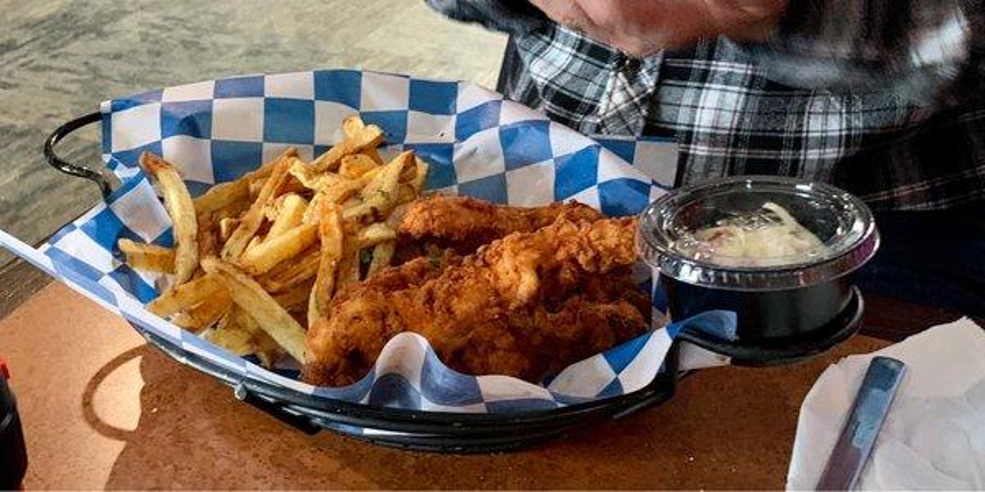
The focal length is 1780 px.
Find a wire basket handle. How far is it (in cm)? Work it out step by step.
Location: (68, 164)
Edge pixels: (61, 127), (104, 197)
Size in pixels = sqrt((104 - 61)^2 + (197 - 127)^2) = 82 px
Physical size: about 3.3 cm
Distance = focal length * physical size / size in pixels = 1780 * 3.3 / 82 = 71.6 cm
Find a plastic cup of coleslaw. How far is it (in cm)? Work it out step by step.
Location: (762, 261)
Edge pixels: (637, 235), (857, 291)
Size in pixels = sqrt((857 - 637)^2 + (291 - 235)^2) = 227 px
Physical size: about 7.8 cm
Distance = focal length * physical size / size in pixels = 1780 * 7.8 / 227 = 61.2 cm
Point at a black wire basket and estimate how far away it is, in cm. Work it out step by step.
Location: (465, 422)
Edge pixels: (137, 323), (846, 337)
Size in pixels = sqrt((846 - 137)^2 + (337 - 323)^2) = 709 px
Physical size: about 23.7 cm
Distance = focal length * physical size / size in pixels = 1780 * 23.7 / 709 = 59.5 cm
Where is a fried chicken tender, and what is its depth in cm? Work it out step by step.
Location: (493, 304)
Edge pixels: (309, 340), (627, 277)
Size in pixels = sqrt((627 - 309)^2 + (340 - 277)^2) = 324 px
Physical size: about 11.6 cm
Distance = focal length * physical size / size in pixels = 1780 * 11.6 / 324 = 63.7 cm
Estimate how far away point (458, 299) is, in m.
0.633
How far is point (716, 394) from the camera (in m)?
0.644
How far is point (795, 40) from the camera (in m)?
0.713
